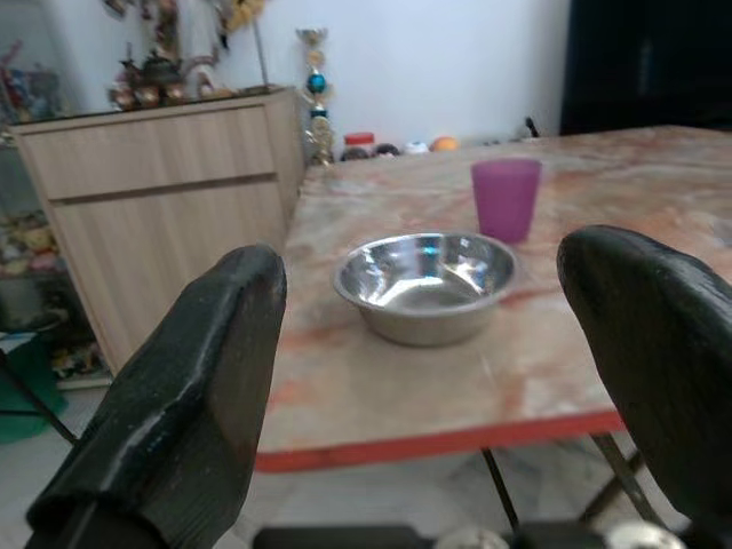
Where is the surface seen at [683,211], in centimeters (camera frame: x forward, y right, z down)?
(53.5, 37.1, -7.0)

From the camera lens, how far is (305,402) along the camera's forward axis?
12.00 inches

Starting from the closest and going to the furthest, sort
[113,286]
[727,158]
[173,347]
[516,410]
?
[173,347]
[516,410]
[727,158]
[113,286]

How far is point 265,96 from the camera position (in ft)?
3.18

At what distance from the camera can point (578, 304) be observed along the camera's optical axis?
0.10 metres

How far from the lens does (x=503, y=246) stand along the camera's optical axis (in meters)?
0.38

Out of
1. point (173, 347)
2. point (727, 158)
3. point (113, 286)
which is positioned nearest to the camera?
point (173, 347)

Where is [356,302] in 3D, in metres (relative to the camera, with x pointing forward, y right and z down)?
(0.329, -0.006, 0.023)

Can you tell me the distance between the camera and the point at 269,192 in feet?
3.49

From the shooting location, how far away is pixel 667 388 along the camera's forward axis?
7.0 centimetres

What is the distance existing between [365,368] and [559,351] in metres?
0.14

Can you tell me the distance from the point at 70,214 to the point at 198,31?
0.57 m

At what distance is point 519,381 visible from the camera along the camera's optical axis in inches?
11.83

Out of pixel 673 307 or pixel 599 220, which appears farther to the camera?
pixel 599 220

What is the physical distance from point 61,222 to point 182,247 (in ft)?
0.90

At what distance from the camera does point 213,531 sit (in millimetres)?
67

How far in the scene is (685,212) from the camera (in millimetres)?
535

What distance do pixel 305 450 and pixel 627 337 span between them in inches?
8.88

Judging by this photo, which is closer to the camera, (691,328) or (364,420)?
(691,328)

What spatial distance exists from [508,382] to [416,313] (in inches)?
2.91

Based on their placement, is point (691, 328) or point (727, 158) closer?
point (691, 328)

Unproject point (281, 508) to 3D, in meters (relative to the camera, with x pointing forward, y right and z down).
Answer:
(1.050, -0.189, 0.540)

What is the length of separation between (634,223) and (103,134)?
3.313 ft
